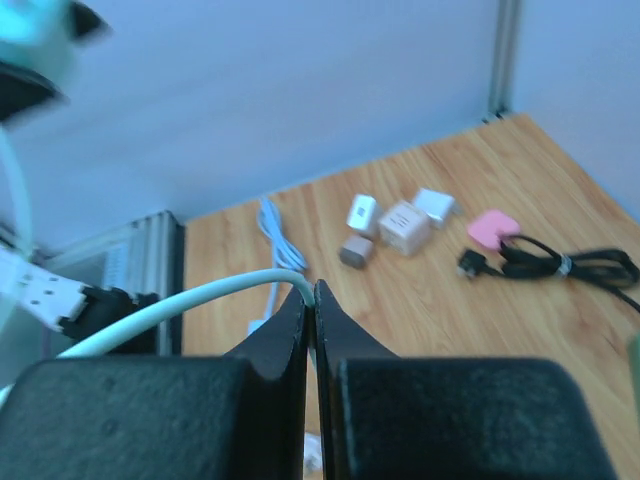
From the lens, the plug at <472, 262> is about 54.1 cm away.
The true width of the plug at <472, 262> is 3.4 cm.
